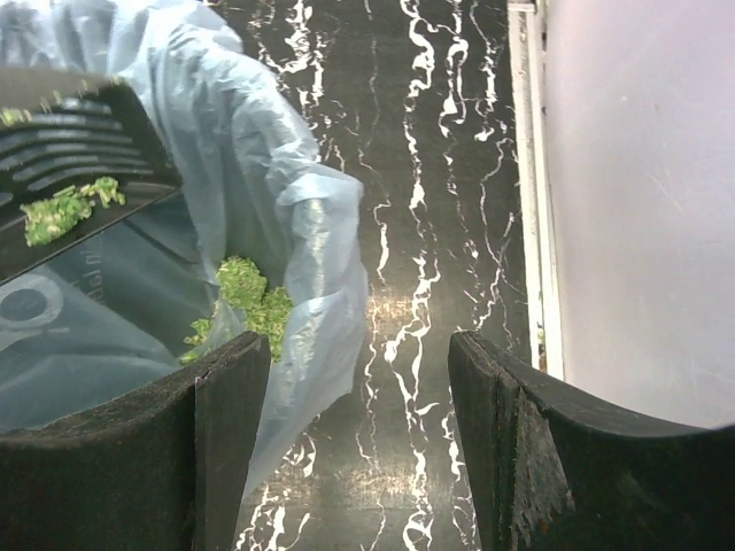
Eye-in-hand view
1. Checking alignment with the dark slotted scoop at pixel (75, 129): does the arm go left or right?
Left.
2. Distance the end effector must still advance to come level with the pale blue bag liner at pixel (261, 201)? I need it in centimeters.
12.2 centimeters.
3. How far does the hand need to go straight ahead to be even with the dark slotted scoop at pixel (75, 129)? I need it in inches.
2.0 inches.
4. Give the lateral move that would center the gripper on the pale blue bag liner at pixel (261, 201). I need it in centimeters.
Left by 5.2 centimeters.
